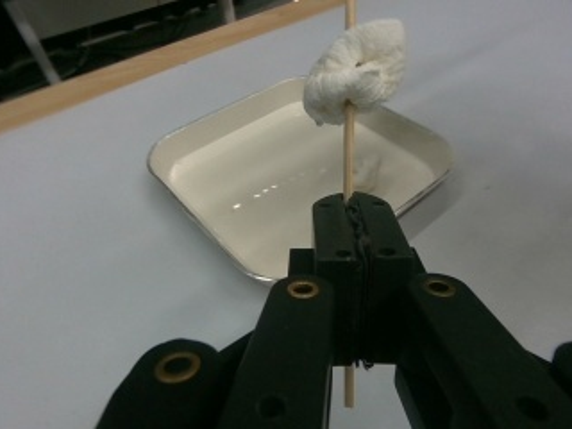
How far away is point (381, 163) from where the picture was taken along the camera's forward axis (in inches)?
9.93

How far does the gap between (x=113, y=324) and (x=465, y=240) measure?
0.188m

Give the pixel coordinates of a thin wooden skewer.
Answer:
(347, 156)

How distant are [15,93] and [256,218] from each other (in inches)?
70.35

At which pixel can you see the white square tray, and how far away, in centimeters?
[202,190], 25.2 centimeters

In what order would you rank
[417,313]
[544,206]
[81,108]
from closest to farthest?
1. [417,313]
2. [544,206]
3. [81,108]

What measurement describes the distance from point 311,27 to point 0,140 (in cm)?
30.2

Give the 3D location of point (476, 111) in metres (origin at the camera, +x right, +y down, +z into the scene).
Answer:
(0.145, -0.078, 0.286)

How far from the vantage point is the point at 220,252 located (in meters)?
0.219

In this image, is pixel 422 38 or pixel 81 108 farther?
pixel 422 38

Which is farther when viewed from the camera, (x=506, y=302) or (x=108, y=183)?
(x=108, y=183)

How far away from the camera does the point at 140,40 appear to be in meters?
1.888

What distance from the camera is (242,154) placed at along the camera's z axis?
0.273m

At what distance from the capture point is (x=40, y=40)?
1.444 metres

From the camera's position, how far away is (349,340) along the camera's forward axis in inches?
3.17

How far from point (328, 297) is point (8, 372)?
18.5 cm

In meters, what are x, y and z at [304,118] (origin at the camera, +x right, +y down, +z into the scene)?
(0.015, -0.073, 0.295)

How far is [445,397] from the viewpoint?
0.198 feet

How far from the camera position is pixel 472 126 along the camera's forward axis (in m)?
0.274
